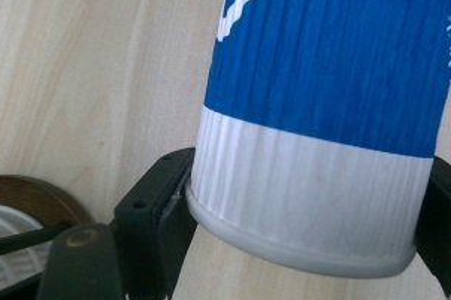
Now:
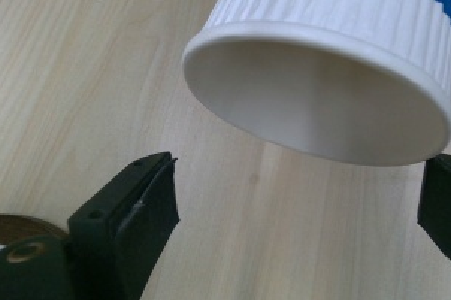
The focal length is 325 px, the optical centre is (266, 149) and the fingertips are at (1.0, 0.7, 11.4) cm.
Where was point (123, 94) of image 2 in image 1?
[110, 44]
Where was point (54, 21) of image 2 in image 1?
out of view
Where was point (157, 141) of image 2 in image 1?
[150, 95]
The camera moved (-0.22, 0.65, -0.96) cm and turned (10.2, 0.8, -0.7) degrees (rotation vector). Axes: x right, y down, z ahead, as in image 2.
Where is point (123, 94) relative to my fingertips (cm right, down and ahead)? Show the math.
Same point in image 1: (110, 44)
Lens distortion: small
Without the rotation = (110, 44) rotated by (-10.2, -0.8, 0.7) degrees = (112, 103)
Parallax in x = 112 - 123 = -11 px
Pixels from centre = 112 - 266 = -154 px
Depth = (focal length * move right - pixels from centre * move ahead) / parallax = (325 * (-0.22) - (-154) * (-0.96)) / (-11) = (-71.5 - 147.84) / (-11) = -219.34 / (-11) = 19.9 cm
Right of the camera = (x - centre x) * depth / focal length = (123 - 266) * 19.9 / 325 = -8.8 cm
Down from the camera = (y - centre y) * depth / focal length = (94 - 149) * 19.9 / 325 = -3.4 cm
From the fingertips = (right, down, depth) - fingertips = (-8.8, -3.4, 19.9) - (1.0, 0.7, 11.4) = (-9.8, -4.1, 8.5) cm
Between the fingers? no
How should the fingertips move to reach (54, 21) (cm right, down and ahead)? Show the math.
Same point in image 1: out of view, so can't triangulate
Depth by eye: about 21.3 cm
Right of the camera: about -14.0 cm
Down from the camera: about -8.5 cm
From the fingertips = (right, down, depth) - fingertips = (-14.0, -8.5, 21.3) - (1.0, 0.7, 11.4) = (-15.0, -9.2, 9.9) cm
Between the fingers? no
